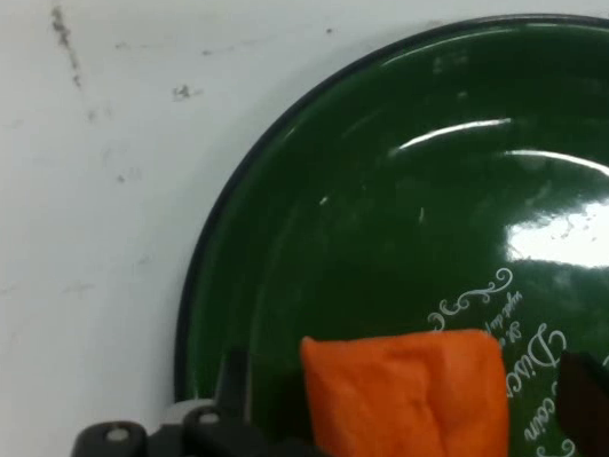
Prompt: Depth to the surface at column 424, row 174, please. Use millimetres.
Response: approximately 254 mm

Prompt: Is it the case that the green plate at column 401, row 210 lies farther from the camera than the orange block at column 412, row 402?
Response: yes

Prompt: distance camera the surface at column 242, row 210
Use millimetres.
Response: approximately 232 mm

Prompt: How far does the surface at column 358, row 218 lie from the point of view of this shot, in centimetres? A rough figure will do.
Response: approximately 25 cm

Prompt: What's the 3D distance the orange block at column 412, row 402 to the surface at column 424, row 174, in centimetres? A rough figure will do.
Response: approximately 10 cm

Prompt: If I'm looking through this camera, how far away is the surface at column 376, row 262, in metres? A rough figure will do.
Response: approximately 0.25 m

